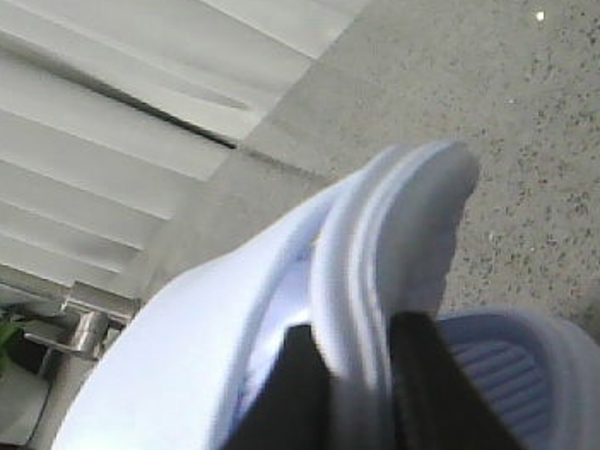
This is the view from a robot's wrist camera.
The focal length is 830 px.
From the lens, the spot at [134, 137] is about 102.4 centimeters away.
The distance from the camera to the spot at [123, 177] comes out to 112.0 centimeters.
The camera's distance to the spot at [170, 189] is greater than its distance to the spot at [453, 101] by 65.2 centimeters.
Of the two, the spot at [233, 344] and the spot at [38, 100], the farther is the spot at [38, 100].
The camera sees the spot at [488, 221] at a depth of 39.1 centimeters.
